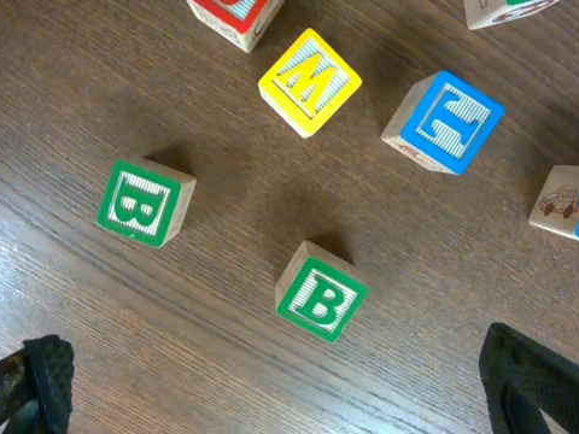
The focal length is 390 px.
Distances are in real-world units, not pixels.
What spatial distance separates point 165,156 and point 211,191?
28 millimetres

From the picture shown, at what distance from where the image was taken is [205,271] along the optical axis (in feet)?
0.65

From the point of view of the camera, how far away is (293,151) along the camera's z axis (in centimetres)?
18.9

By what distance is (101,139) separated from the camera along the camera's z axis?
186mm

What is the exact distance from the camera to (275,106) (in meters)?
0.17

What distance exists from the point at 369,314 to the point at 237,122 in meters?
0.12

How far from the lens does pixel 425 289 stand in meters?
0.20

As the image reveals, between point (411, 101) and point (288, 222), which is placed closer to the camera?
point (411, 101)

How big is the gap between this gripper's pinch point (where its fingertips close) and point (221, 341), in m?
0.12

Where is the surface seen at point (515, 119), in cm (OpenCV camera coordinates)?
(10.5, -4.5, 18.8)

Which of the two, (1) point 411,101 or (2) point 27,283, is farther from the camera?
(2) point 27,283

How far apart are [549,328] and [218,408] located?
177 mm

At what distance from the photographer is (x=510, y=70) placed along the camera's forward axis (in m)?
0.18

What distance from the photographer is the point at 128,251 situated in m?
0.20

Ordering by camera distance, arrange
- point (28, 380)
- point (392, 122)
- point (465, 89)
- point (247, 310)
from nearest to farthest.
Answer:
point (28, 380), point (465, 89), point (392, 122), point (247, 310)

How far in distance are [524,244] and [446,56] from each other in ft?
0.32

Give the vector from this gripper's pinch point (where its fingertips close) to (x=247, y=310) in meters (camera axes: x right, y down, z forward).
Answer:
(-0.015, 0.014, 0.106)

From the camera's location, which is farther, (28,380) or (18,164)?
(18,164)

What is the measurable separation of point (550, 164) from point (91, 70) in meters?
0.22

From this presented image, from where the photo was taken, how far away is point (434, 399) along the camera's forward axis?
21.2 cm

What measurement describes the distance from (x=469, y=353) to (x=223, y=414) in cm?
13.4

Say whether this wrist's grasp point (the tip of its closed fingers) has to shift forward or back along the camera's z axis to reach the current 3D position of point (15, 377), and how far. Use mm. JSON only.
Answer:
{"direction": "back", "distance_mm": 27}

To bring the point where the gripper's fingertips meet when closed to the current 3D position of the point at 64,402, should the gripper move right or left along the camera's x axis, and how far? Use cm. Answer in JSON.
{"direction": "left", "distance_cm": 4.3}

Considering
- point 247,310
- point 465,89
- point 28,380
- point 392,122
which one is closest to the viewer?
point 28,380

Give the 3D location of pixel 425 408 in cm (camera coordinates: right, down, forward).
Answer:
(7.2, 10.2, 21.2)

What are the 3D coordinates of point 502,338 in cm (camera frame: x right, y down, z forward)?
(4.5, 2.6, 8.6)

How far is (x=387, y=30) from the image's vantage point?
0.18 metres
